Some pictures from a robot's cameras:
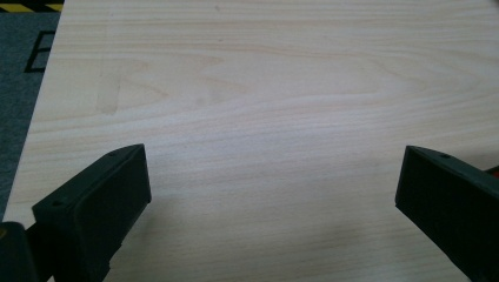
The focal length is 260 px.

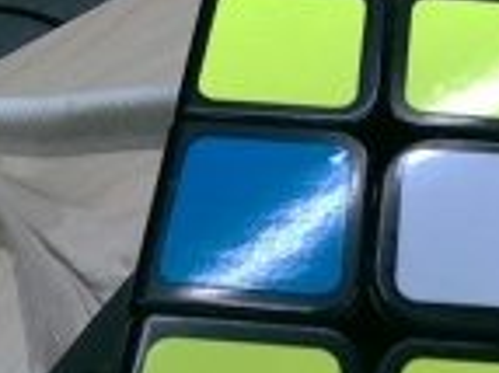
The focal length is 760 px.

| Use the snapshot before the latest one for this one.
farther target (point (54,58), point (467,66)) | Point (467,66) |
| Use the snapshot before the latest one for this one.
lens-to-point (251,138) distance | 0.122 m |
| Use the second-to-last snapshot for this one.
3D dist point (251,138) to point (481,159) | 0.117 m |
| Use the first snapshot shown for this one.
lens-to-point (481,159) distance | 0.128 m |
